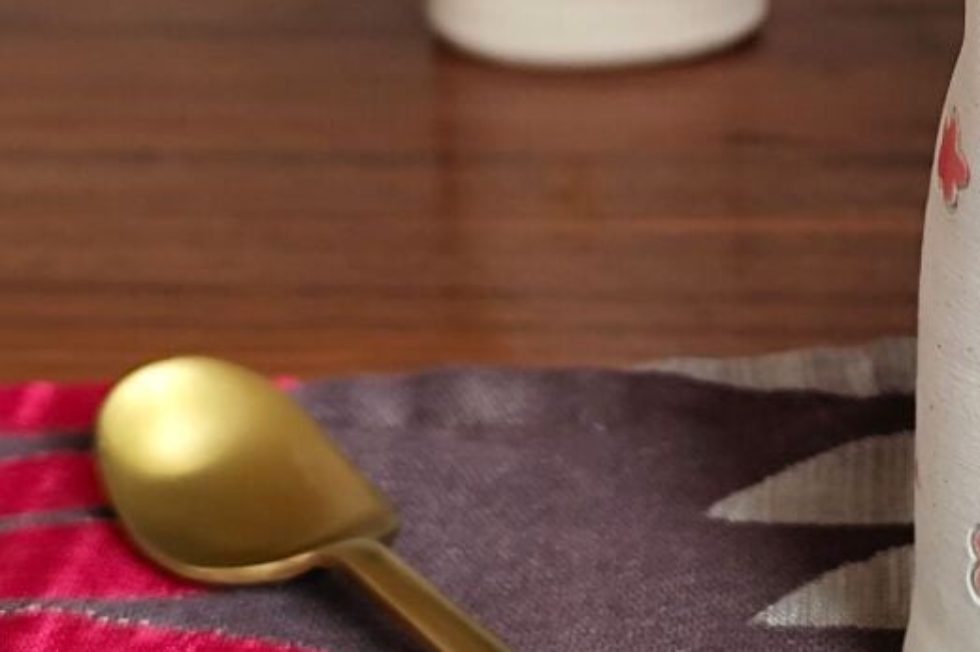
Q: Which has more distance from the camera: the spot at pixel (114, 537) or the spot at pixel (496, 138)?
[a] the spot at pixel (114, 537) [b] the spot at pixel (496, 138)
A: b
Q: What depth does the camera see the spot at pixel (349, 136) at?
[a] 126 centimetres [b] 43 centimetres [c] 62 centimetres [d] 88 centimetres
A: c
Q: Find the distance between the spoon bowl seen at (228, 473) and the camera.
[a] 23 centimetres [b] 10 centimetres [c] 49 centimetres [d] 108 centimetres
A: c
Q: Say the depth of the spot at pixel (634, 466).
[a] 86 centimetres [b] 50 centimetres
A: b
